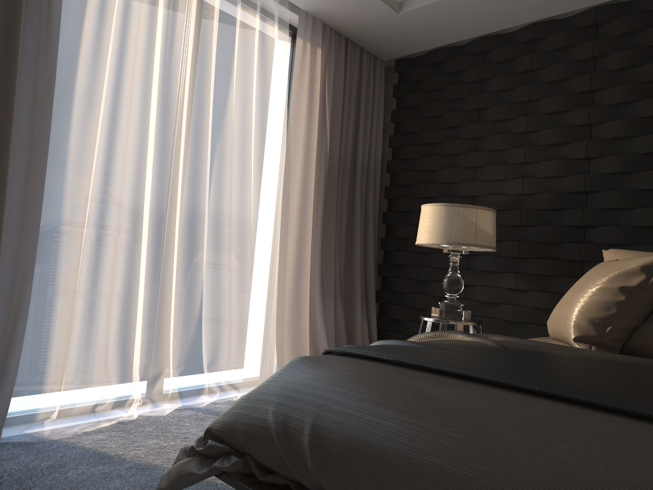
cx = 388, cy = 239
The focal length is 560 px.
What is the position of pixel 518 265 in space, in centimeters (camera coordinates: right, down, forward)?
(82, 16, 352)

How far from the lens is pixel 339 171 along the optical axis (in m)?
4.01

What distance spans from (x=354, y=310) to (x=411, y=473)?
289 centimetres

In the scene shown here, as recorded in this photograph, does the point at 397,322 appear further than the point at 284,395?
Yes

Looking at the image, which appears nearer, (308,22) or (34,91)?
(34,91)

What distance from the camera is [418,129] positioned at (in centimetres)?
417

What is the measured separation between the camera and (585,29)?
132 inches

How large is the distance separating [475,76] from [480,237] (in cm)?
137

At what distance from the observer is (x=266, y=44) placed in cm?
347

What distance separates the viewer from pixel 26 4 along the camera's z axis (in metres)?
2.33

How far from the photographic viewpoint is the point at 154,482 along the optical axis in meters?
2.06

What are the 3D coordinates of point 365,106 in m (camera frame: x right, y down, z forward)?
(-0.18, -1.02, 4.28)

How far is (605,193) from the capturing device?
10.4ft

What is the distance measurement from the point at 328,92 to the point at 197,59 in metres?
1.02

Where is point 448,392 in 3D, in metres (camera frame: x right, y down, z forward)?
(0.14, 0.36, 1.31)

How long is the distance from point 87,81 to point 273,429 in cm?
198

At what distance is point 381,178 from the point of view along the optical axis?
4493 millimetres

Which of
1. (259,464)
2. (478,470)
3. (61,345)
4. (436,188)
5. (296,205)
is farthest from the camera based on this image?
(436,188)

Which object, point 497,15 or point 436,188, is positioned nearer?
point 497,15

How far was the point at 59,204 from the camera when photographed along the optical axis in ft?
8.19

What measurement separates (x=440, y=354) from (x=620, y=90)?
7.36ft

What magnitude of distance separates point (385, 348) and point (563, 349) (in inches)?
23.0

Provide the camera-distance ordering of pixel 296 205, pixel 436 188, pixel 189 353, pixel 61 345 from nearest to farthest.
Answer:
1. pixel 61 345
2. pixel 189 353
3. pixel 296 205
4. pixel 436 188
